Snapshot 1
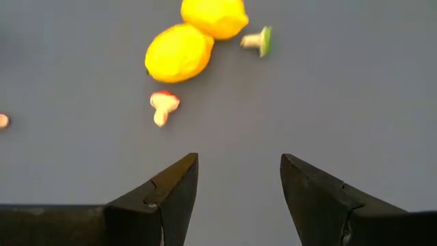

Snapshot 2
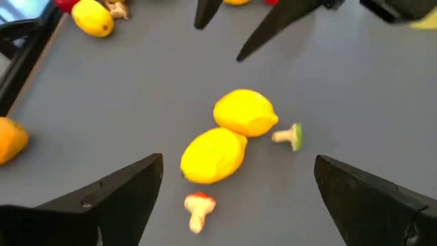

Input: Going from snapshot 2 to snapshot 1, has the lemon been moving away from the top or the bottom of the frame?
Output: the bottom
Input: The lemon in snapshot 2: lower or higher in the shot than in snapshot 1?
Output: lower
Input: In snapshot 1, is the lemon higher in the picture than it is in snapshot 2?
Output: yes
